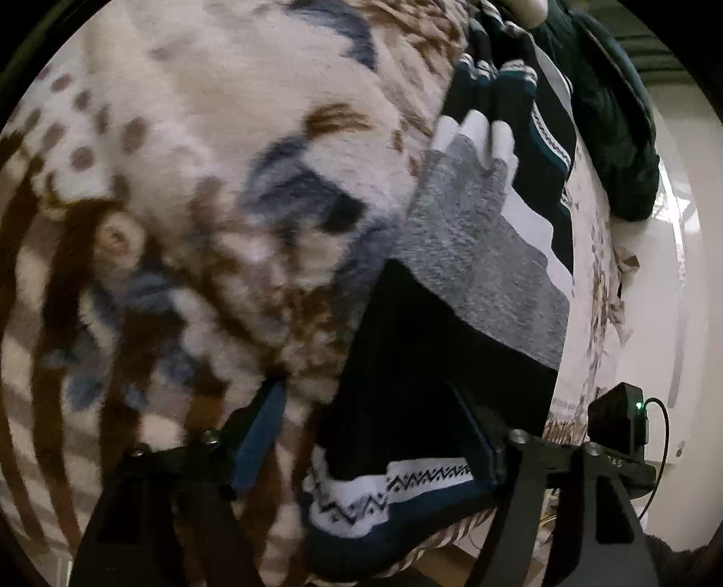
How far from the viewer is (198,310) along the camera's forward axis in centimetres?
7.3

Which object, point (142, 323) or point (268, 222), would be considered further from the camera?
point (268, 222)

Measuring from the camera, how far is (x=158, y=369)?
0.07m

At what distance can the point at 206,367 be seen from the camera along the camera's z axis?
74 millimetres

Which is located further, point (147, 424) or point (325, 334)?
point (325, 334)

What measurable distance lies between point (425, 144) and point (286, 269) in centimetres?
9.8

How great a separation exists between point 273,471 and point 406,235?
11.2 centimetres

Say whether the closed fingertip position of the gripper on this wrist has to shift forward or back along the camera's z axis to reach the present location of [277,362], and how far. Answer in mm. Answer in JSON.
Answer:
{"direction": "back", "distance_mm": 41}

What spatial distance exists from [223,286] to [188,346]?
22 millimetres

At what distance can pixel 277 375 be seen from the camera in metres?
0.09

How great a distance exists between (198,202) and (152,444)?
7.9 centimetres

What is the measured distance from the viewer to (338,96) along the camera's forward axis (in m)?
0.09

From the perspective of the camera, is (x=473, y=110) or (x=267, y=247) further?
(x=473, y=110)

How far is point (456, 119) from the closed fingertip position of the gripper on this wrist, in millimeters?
157

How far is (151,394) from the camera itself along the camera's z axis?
0.207 feet

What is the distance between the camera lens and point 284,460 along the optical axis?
3.65 inches

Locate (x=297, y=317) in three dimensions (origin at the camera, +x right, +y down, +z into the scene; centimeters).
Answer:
(-2.3, 0.4, 9.2)

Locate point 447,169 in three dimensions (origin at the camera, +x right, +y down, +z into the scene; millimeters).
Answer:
(42, -68, 121)

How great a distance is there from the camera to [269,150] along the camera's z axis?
0.08 m

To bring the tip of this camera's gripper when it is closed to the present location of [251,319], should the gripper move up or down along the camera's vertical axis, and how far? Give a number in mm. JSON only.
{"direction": "up", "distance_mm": 31}

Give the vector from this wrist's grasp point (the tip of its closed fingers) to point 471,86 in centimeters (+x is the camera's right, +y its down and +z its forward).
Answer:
(7.7, -19.2, 1.0)

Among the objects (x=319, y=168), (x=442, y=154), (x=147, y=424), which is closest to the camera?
(x=147, y=424)

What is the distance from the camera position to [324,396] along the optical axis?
10.1cm

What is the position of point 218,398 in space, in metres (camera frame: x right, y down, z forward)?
(-0.047, 0.030, 0.077)

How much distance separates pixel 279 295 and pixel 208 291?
0.02 meters

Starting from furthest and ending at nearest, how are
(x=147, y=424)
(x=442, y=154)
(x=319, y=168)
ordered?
(x=442, y=154)
(x=319, y=168)
(x=147, y=424)
